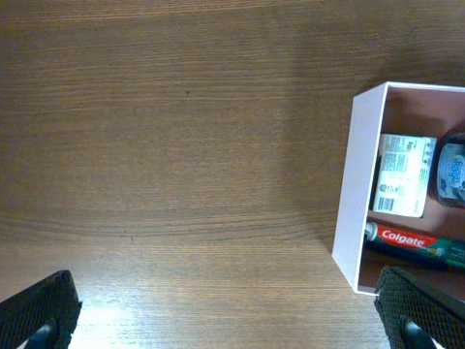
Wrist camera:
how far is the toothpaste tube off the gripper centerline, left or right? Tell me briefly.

Probably 23.9 cm to the right.

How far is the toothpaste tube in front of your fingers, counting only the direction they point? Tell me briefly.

Looks like 20.5 cm.

